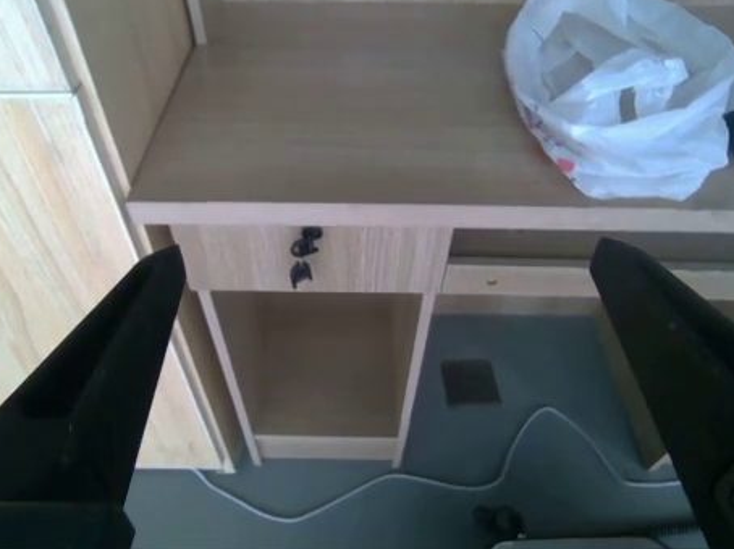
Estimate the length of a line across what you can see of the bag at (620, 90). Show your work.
Physical size ≈ 20.6 cm
Endpoints: (510, 88), (729, 92)
Size in the image = √((729 − 510)² + (92 − 88)²) = 219 px
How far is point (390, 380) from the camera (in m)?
1.033
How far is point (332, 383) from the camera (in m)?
1.025
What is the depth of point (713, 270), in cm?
59.2
